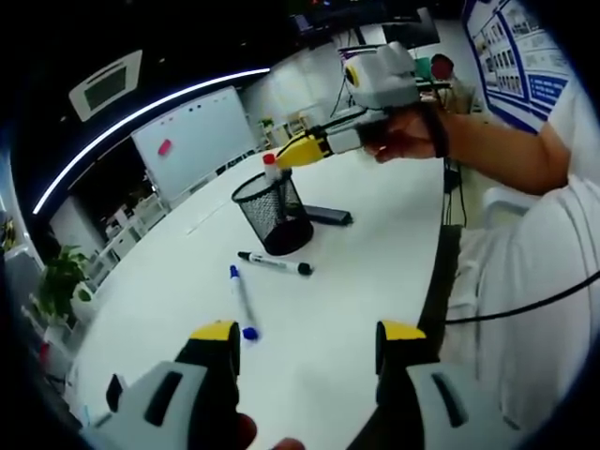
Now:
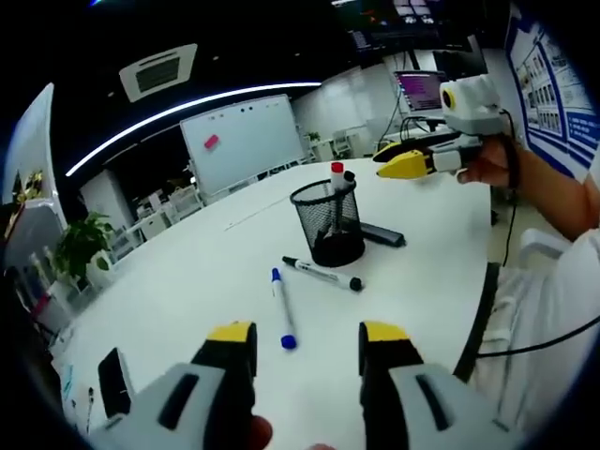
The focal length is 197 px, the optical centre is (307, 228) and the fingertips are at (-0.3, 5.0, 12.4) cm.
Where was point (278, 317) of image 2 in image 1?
[239, 312]
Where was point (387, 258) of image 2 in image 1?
[335, 238]
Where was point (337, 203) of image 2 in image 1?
[278, 192]
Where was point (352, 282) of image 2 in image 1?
[300, 268]
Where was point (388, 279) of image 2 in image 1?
[338, 259]
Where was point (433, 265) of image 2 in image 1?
[381, 240]
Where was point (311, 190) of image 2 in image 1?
[251, 186]
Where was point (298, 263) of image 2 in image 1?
[251, 257]
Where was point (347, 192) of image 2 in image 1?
[284, 181]
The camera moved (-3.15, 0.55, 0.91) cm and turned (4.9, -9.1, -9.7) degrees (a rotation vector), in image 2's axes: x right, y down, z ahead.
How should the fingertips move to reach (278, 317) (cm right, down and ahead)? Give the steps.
Match in image 1: (239, 312)
Lens distortion: too large to triangulate
Depth ≈ 19.3 cm
Right of the camera ≈ -3.1 cm
Down from the camera ≈ 9.5 cm
Offset = (right, down, depth) - fingertips = (-3.1, 9.5, 19.3) - (-0.3, 5.0, 12.4) = (-2.8, 4.5, 6.9) cm
Is that point where the fingertips would close? no
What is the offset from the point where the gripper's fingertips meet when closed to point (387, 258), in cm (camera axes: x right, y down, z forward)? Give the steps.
Match in image 1: (335, 238)
Lens distortion: too large to triangulate
Depth ≈ 24.3 cm
Right of the camera ≈ 10.5 cm
Down from the camera ≈ 4.0 cm
Offset = (right, down, depth) - fingertips = (10.5, 4.0, 24.3) - (-0.3, 5.0, 12.4) = (10.8, -1.0, 11.9) cm
Is that point where the fingertips would close? no
